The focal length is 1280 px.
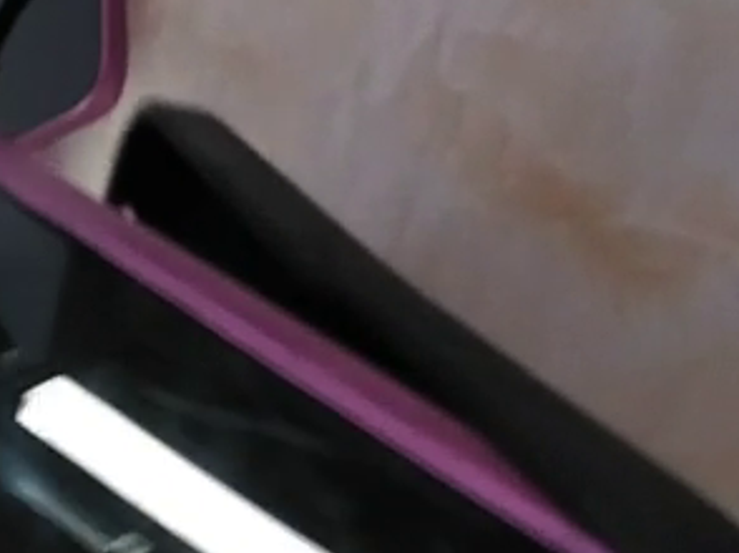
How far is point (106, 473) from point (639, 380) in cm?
8.8

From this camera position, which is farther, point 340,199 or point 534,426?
point 340,199

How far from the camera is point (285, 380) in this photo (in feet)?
0.32

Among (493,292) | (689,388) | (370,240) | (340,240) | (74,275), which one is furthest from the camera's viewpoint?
(370,240)

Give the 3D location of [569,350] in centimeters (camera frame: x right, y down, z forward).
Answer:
(2.9, 1.1, 18.7)

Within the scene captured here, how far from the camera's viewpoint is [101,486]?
11.3 cm

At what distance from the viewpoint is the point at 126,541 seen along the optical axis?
111 millimetres

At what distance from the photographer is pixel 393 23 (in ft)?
0.75

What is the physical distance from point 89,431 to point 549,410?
1.64 inches

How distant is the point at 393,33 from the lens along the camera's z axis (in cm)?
22.8

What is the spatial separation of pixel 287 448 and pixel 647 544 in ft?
0.10

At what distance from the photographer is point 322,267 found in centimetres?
13.7

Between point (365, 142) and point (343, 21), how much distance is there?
0.03m

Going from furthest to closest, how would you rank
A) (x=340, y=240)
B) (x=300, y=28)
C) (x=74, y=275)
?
(x=300, y=28), (x=340, y=240), (x=74, y=275)

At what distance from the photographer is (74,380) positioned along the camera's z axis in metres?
0.12

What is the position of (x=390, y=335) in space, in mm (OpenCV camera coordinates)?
(2, 5, 115)

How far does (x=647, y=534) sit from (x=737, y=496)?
0.273 ft

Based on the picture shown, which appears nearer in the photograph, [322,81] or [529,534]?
[529,534]

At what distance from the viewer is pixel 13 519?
0.399 feet

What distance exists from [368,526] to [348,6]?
16.2 centimetres

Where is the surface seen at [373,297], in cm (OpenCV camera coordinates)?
(0.0, 0.2, 12.5)

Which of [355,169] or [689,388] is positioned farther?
[355,169]

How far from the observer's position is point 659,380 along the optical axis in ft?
0.57
